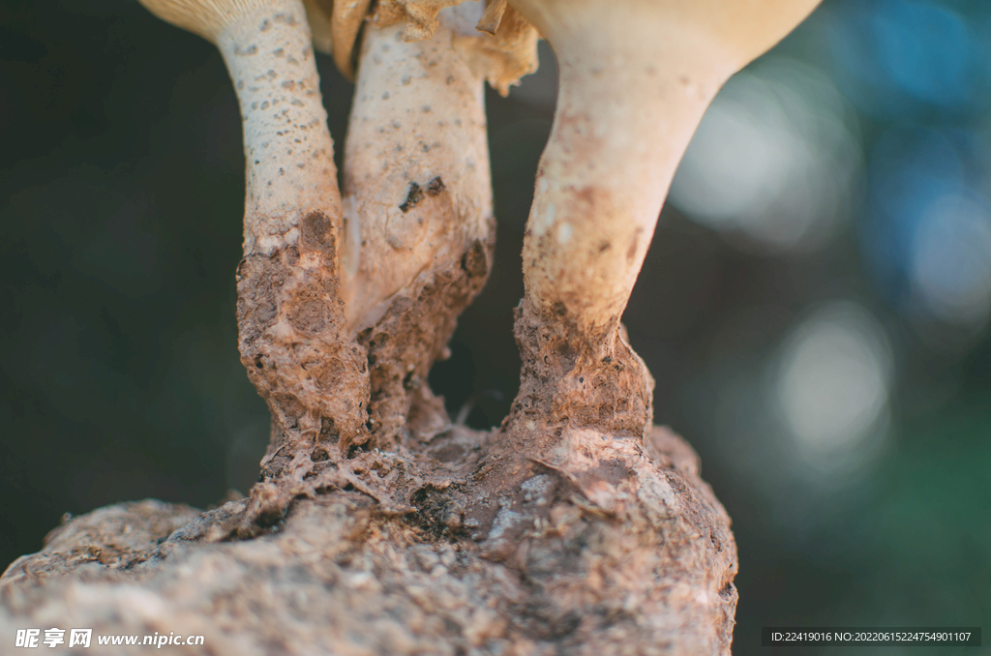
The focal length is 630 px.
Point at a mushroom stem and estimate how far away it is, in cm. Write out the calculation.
Location: (610, 169)
Endpoints: (559, 315), (657, 36)
Span in pixels = √((657 − 559)² + (315 − 36)²) = 296 px
Real span ≈ 3.0 cm
Depth = focal length × real span / span in pixels = 630 × 3.0 / 296 = 6.4 cm
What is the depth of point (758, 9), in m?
0.060
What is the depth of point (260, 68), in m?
0.075
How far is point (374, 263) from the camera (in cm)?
8.0
